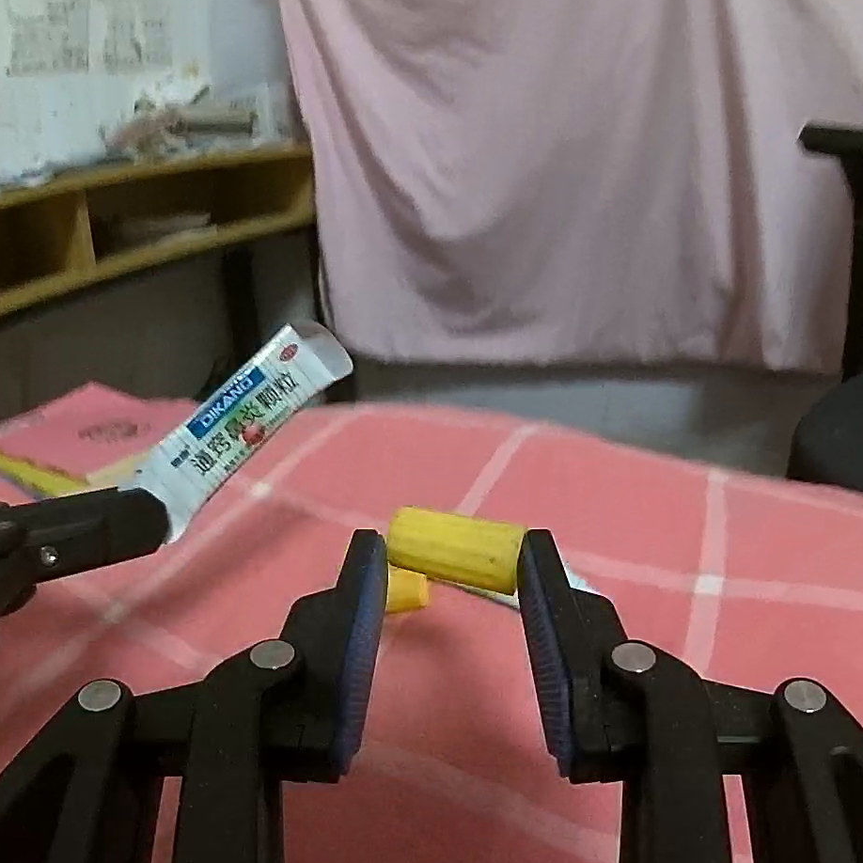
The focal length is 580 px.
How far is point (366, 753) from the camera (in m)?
0.145
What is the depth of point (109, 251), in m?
0.795
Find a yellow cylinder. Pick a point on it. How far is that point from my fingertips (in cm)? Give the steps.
Where the fingertips would meet: pixel (448, 555), depth ≈ 12.9 cm
Yellow cylinder: pixel (454, 545), depth ≈ 12.0 cm
Ahead = object depth - fingertip depth = 12.0 - 12.9 = -0.9 cm
Right of the fingertips ≈ 0.1 cm
Down from the fingertips ≈ -0.5 cm
Distance = sqrt(ahead^2 + right^2 + down^2) = sqrt((-0.9)^2 + 0.1^2 + (-0.5)^2) = 1.0 cm
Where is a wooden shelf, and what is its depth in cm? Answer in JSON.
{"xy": [72, 229], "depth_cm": 67.6}
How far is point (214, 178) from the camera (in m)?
1.062
